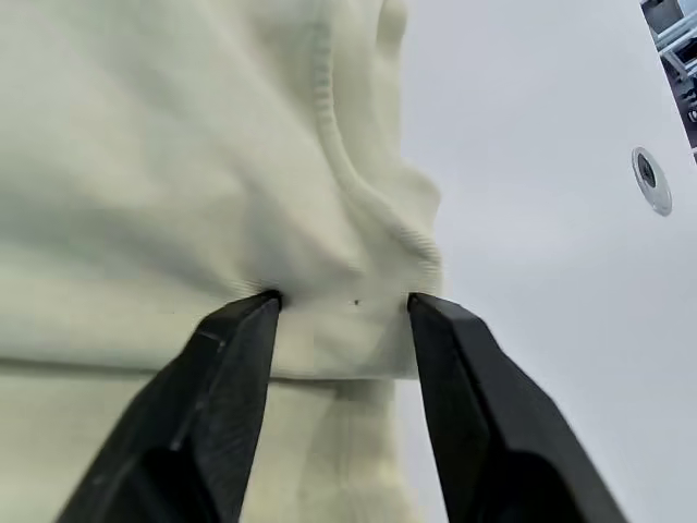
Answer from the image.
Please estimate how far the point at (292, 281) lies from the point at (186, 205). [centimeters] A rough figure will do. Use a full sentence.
A string stretched from the point at (292, 281) to the point at (186, 205) would measure 3 centimetres.

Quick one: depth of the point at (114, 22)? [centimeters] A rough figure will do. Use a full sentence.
The point at (114, 22) sits 8 centimetres from the camera.

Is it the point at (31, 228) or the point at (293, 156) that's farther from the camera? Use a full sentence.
Of the point at (31, 228) and the point at (293, 156), the more distant from the viewpoint is the point at (293, 156).

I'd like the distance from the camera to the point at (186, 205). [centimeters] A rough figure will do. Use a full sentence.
From where the picture was taken, the point at (186, 205) is about 8 centimetres away.

